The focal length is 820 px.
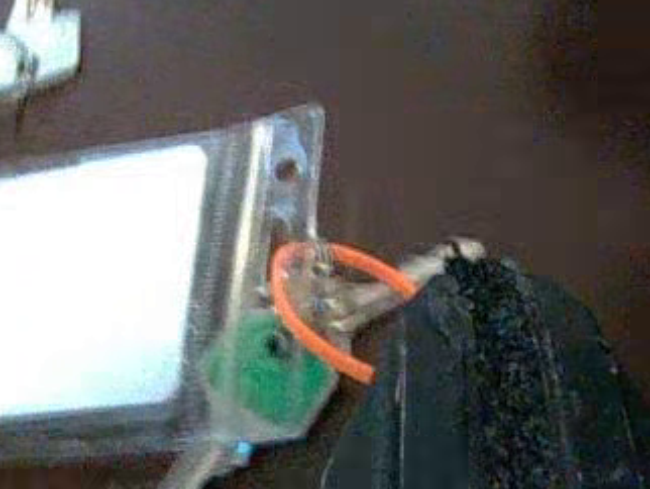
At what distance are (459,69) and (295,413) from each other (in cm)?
7.5

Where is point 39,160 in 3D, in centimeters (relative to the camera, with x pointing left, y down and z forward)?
(6.3, -1.9, 18.1)

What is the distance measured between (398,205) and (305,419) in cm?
4.2

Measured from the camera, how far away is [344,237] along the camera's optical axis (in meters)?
0.15

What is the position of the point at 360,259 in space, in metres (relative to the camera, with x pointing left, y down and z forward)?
(-0.006, 0.003, 0.139)

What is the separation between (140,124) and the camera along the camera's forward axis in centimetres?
17.7

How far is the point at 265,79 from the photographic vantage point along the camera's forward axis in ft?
0.56

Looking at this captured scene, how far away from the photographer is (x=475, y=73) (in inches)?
6.15

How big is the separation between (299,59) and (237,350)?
0.07 metres

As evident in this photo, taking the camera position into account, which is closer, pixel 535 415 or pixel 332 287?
pixel 535 415

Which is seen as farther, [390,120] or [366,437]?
[390,120]

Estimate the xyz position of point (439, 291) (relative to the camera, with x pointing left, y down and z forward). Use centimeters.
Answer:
(-1.3, 0.5, 8.8)

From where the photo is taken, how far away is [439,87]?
0.516 feet

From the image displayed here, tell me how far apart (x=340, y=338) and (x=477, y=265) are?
0.163 ft

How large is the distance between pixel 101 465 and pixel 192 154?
61 mm

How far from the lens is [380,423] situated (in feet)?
0.25

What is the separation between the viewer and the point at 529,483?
6.8 centimetres

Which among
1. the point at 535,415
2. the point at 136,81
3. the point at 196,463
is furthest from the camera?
the point at 136,81

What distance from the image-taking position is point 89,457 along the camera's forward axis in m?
0.14

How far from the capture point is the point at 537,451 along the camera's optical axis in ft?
0.23

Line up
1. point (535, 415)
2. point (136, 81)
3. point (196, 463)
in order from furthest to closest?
point (136, 81) > point (196, 463) > point (535, 415)

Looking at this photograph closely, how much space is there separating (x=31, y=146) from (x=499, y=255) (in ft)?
0.36
